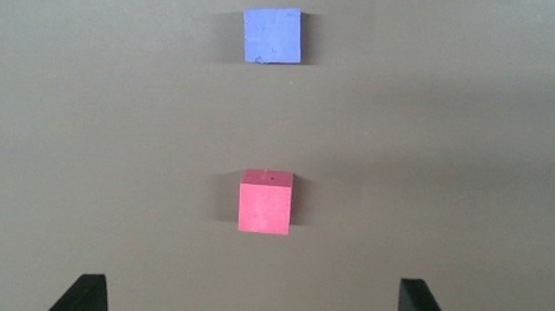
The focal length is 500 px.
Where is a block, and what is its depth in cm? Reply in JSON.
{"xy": [264, 196], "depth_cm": 57.7}
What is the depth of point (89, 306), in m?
0.137
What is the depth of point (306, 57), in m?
0.604
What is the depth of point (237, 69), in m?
0.610
